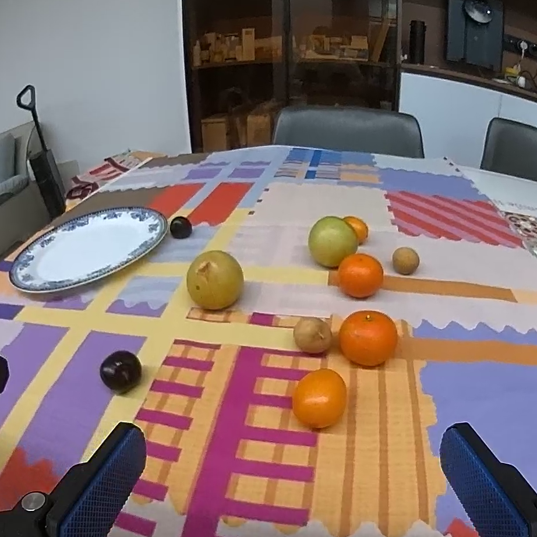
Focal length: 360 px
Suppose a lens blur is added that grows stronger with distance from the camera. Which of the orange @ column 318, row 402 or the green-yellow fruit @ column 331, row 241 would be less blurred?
The orange.
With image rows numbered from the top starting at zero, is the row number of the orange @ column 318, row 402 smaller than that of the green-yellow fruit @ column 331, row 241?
No.
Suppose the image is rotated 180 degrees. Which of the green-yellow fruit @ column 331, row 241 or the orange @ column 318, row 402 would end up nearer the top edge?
The orange.
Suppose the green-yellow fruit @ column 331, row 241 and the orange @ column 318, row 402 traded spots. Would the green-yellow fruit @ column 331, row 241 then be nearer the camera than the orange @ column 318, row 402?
Yes.
